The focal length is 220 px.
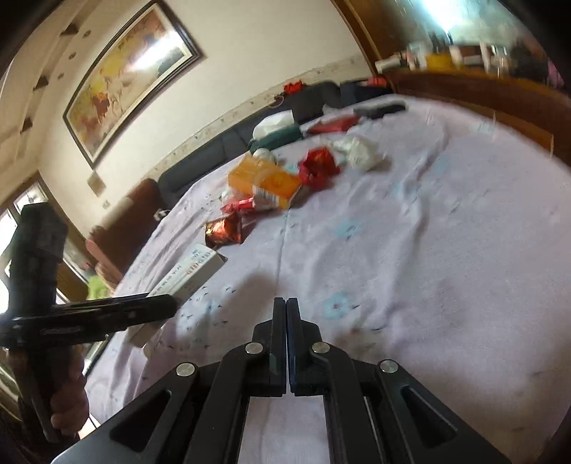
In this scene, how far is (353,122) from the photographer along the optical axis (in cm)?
44.9

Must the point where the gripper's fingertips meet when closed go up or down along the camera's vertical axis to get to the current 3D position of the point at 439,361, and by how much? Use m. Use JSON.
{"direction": "down", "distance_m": 0.028}

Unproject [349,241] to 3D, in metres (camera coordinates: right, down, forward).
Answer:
(0.063, -0.006, 0.196)

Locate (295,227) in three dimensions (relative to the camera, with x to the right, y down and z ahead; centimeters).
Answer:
(1.7, -2.3, 25.5)

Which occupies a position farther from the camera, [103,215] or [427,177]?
[103,215]

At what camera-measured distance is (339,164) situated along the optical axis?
326 mm

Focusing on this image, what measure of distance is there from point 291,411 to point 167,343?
0.17 meters

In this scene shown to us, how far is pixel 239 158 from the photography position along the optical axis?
2.547 feet

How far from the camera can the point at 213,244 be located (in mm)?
311

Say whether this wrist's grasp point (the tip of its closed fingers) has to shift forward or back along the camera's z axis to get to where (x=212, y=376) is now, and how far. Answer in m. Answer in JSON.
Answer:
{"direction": "back", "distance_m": 0.060}

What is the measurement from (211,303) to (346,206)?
184 mm

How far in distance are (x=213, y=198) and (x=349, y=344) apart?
0.49 m

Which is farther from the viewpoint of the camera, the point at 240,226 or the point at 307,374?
the point at 240,226

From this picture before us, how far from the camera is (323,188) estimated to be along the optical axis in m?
0.29

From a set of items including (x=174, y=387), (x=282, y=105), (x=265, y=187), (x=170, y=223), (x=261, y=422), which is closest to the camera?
(x=174, y=387)

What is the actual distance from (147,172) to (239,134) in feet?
4.01

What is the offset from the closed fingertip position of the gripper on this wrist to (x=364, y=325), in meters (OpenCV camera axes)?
(0.054, 0.015, 0.002)

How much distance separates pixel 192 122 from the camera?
1622mm

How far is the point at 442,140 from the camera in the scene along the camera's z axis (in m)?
0.24

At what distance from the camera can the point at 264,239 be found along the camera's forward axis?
0.880ft

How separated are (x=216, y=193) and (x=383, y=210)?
17.74 inches

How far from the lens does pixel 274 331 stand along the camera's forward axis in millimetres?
95

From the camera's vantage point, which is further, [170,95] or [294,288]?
[170,95]

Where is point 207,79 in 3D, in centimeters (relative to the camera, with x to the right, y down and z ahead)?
(-61.6, -140.9, 135.8)

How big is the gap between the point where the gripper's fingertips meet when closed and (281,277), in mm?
77

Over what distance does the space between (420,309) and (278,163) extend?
43.4cm

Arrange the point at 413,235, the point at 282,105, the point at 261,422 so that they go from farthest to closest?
the point at 282,105 > the point at 413,235 > the point at 261,422
